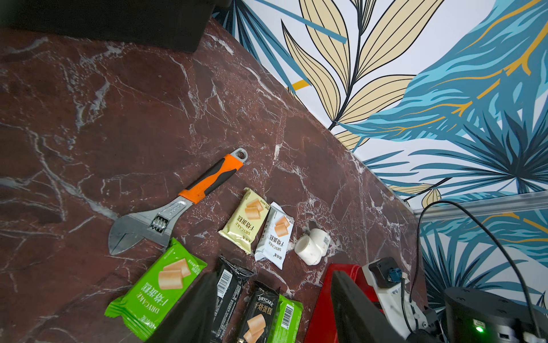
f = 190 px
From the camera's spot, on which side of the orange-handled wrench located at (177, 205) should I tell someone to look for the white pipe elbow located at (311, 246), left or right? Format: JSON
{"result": "right"}
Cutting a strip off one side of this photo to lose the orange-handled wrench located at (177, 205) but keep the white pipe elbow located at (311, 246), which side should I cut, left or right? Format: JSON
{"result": "left"}
